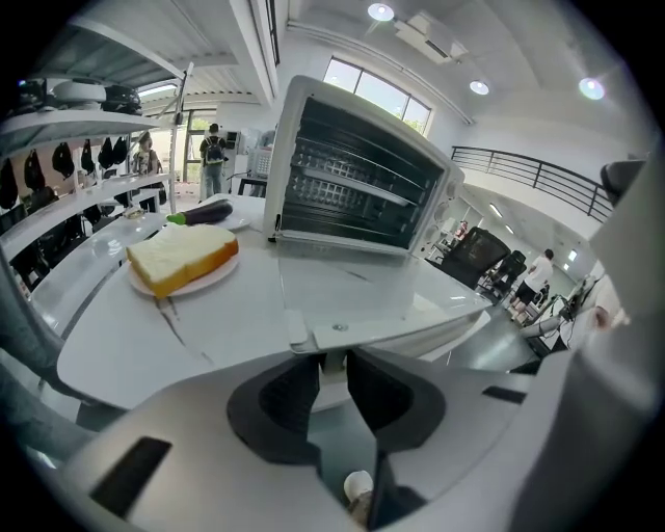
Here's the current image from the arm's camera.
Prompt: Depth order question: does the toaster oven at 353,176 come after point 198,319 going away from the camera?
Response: Yes

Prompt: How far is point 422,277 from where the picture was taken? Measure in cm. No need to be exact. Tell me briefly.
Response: Along the camera's viewing axis, point 422,277 is 30 cm out.

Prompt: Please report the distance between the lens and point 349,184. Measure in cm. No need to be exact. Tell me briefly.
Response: The distance from the camera to point 349,184 is 28 cm.

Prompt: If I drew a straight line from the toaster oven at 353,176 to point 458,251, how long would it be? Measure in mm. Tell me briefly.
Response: The real-world distance between the toaster oven at 353,176 and point 458,251 is approximately 1395 mm.

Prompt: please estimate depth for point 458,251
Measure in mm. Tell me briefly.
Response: The camera sees point 458,251 at a depth of 1153 mm.

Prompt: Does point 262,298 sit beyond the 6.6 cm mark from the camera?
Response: Yes

